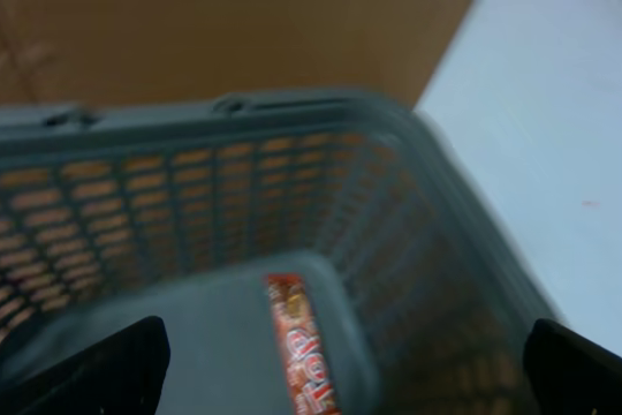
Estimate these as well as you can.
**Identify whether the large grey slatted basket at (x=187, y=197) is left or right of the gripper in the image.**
Left.

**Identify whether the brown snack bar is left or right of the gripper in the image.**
Left.

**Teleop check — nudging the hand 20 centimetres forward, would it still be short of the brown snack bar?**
Yes.

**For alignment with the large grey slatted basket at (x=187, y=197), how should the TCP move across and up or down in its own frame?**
Left: 14.4 centimetres; down: 7.0 centimetres.

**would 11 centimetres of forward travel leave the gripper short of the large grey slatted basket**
Yes.

